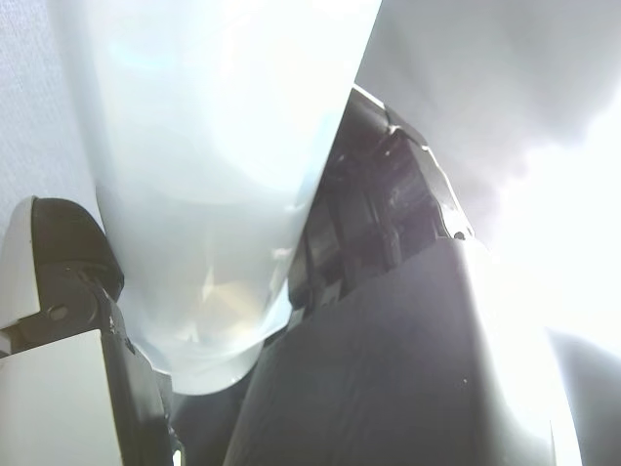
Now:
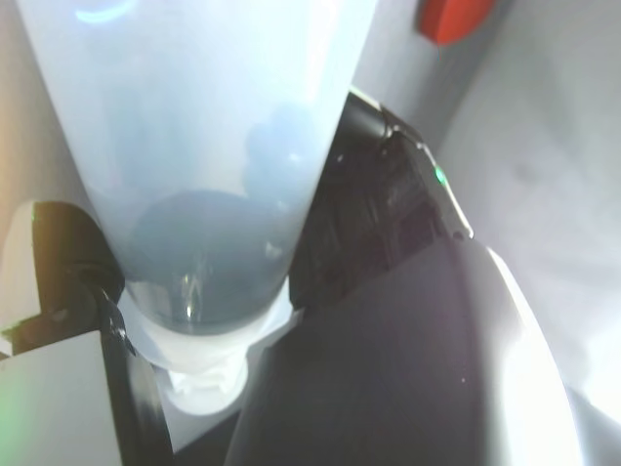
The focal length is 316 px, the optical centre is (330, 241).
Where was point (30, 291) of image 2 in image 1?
moved
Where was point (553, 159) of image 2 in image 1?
[413, 90]
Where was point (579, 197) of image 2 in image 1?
[439, 120]
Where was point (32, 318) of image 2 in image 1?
moved
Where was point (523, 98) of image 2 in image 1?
[381, 39]
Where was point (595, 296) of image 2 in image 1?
[469, 203]
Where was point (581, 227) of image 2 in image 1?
[446, 145]
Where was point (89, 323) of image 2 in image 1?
on the gripper
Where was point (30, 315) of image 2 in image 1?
moved
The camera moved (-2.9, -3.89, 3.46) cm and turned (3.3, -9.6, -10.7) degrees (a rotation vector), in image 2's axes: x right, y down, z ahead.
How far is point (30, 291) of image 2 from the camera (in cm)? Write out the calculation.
In image 1: it moved, so can't triangulate
Depth ~ 7.1 cm
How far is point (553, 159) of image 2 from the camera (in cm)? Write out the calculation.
In image 1: (413, 90)
Lens distortion: small
With the camera's turn undone = (413, 90) rotated by (-3.3, 9.6, 10.7) degrees = (496, 126)
Parallax in x = 496 - 553 = -57 px
Pixels from centre = 496 - 330 = 166 px
Depth = (focal length * move right - pixels from centre * move ahead) / parallax = (316 * (-2.9) - 166 * 3.46) / (-57) = (-916.4 - 574.36) / (-57) = -1490.76 / (-57) = 26.2 cm
